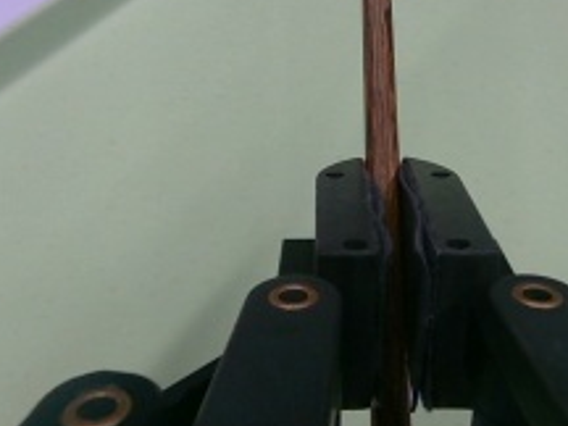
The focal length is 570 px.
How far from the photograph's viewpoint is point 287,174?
17.8cm

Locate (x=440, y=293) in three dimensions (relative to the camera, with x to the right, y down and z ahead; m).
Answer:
(0.022, 0.011, 0.079)

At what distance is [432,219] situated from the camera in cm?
8.7

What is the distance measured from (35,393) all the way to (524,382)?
4.93 inches

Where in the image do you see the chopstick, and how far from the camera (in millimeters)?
(379,48), 116 millimeters

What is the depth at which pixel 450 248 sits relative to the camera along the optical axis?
82 mm

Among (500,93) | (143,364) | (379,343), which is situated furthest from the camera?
(500,93)

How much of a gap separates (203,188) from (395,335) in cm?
9.7

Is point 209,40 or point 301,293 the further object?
point 209,40

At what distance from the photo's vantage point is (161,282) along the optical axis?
0.161 metres

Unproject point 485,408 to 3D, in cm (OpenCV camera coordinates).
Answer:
(2.9, 2.8, 7.8)

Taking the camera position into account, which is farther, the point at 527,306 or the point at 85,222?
the point at 85,222

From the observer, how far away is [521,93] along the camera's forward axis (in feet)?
0.633

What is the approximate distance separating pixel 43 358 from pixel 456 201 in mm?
114

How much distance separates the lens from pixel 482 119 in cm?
18.7

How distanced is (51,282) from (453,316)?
119 mm

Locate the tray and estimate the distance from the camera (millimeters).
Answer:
[117,182], 177 millimeters

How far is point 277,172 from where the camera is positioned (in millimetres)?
178

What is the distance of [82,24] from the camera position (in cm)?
20.5
